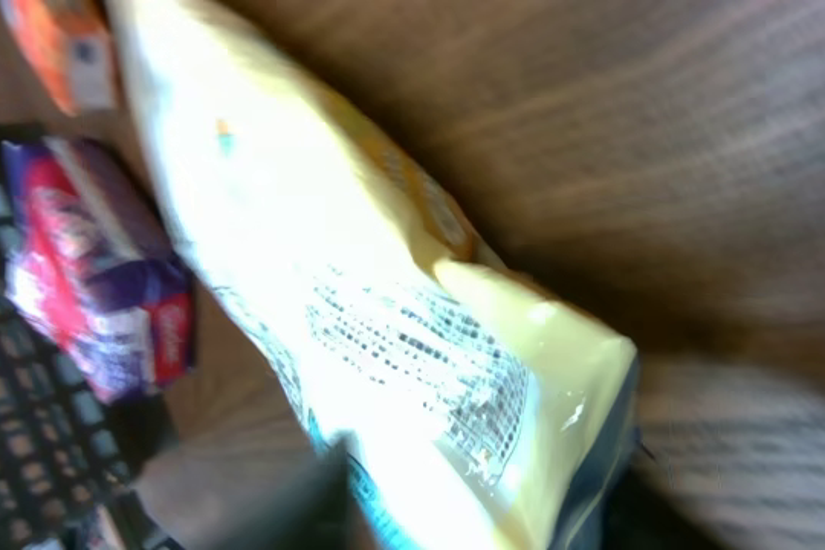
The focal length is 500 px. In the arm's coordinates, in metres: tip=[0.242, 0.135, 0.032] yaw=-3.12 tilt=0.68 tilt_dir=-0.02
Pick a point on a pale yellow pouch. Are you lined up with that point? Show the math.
Pale yellow pouch: pixel (433, 359)
Spot straight below the gripper: (466, 454)
Offset right in the image ≈ -0.011 m
Offset up in the image ≈ 0.016 m
Image right, in the arm's axes = (cos(yaw), sin(yaw)) = (cos(-3.12), sin(-3.12)) = (-1.000, -0.022)
Image up, in the arm's axes = (-sin(yaw), cos(yaw)) = (0.022, -1.000)
Move = offset right × image right + offset up × image up = -0.011 × (-1.000, -0.022) + 0.016 × (0.022, -1.000) = (0.011, -0.016) m
Target = tip + move = (0.242, 0.135) + (0.011, -0.016) = (0.253, 0.119) m
Length of the move = √(0.011² + (-0.016)²) = 0.019 m
Lined up (within 0.02 m)? 0.019 < 0.02, so yes
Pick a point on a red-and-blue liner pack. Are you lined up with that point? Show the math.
Red-and-blue liner pack: pixel (97, 272)
Spot straight below the gripper: (466, 454)
Offset right in the image ≈ -0.246 m
Offset up in the image ≈ -0.029 m (measured parallel to the ground, though from here the point appears above the landing spot)
Image right, in the arm's axes = (cos(yaw), sin(yaw)) = (cos(-3.12), sin(-3.12)) = (-1.000, -0.022)
Image up, in the arm's axes = (-sin(yaw), cos(yaw)) = (0.022, -1.000)
Move = offset right × image right + offset up × image up = -0.246 × (-1.000, -0.022) + (-0.029) × (0.022, -1.000) = (0.245, 0.034) m
Target = tip + move = (0.242, 0.135) + (0.245, 0.034) = (0.487, 0.169) m
Length of the move = √(0.245² + 0.034²) = 0.247 m
Lined up (within 0.02 m)? 0.247 ≥ 0.02, so no
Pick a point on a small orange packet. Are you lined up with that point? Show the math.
Small orange packet: pixel (60, 31)
Spot straight below the gripper: (466, 454)
Offset right in the image ≈ -0.264 m
Offset up in the image ≈ 0.084 m
Image right, in the arm's axes = (cos(yaw), sin(yaw)) = (cos(-3.12), sin(-3.12)) = (-1.000, -0.022)
Image up, in the arm's axes = (-sin(yaw), cos(yaw)) = (0.022, -1.000)
Move = offset right × image right + offset up × image up = -0.264 × (-1.000, -0.022) + 0.084 × (0.022, -1.000) = (0.266, -0.078) m
Target = tip + move = (0.242, 0.135) + (0.266, -0.078) = (0.508, 0.057) m
Length of the move = √(0.266² + (-0.078)²) = 0.277 m
Lined up (within 0.02 m)? 0.277 ≥ 0.02, so no
